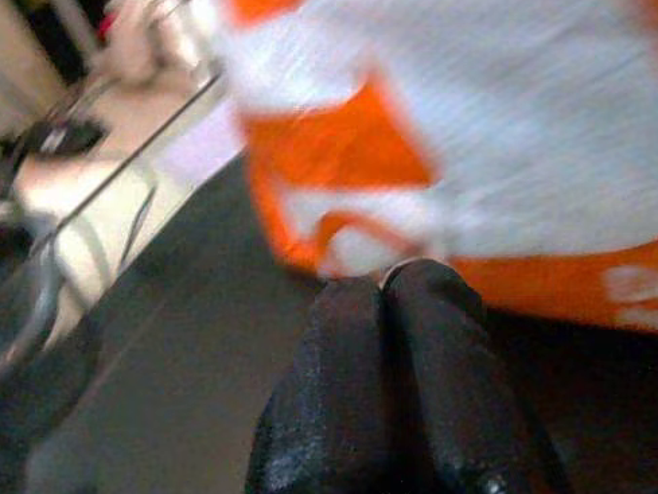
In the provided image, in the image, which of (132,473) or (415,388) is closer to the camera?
(415,388)

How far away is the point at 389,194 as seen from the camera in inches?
6.72

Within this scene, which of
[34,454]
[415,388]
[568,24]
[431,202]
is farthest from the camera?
[34,454]

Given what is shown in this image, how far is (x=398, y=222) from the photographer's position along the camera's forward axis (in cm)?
17.7

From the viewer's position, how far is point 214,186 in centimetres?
31.4

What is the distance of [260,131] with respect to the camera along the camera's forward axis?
0.18 meters

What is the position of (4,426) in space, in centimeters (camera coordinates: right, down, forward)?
(-14.5, 8.0, 24.1)

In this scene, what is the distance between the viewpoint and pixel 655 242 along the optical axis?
0.458 feet

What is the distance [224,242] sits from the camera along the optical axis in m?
0.28

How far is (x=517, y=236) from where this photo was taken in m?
0.16

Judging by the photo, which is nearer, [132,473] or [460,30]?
[460,30]

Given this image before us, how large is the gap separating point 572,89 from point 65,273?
10.80 inches

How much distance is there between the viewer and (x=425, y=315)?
75mm

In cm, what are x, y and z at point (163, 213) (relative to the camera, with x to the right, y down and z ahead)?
(-9.6, -2.0, 31.1)

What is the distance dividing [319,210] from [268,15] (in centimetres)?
7.1

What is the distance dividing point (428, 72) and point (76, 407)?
0.21 m

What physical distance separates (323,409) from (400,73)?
0.334ft

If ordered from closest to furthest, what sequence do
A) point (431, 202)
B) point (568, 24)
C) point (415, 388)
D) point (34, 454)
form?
1. point (415, 388)
2. point (568, 24)
3. point (431, 202)
4. point (34, 454)

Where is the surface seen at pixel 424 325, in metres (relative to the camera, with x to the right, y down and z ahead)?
(0.013, 0.010, 0.073)

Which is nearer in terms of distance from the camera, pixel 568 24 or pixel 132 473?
pixel 568 24

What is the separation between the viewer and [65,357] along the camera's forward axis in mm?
260

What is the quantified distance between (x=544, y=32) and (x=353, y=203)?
86 millimetres

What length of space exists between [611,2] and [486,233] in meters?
0.07
